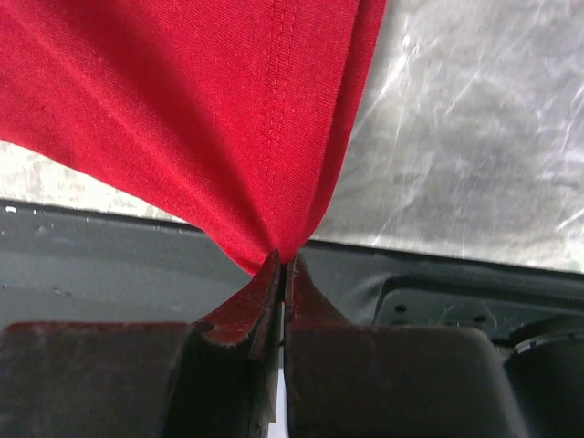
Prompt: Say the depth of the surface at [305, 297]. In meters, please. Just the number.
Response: 0.095

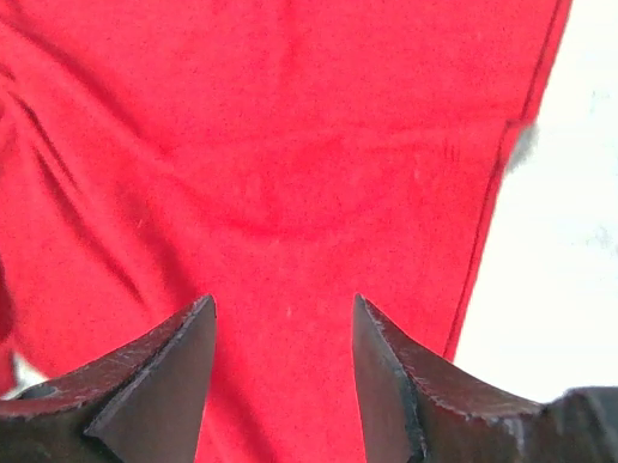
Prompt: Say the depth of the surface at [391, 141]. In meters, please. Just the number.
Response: 0.264

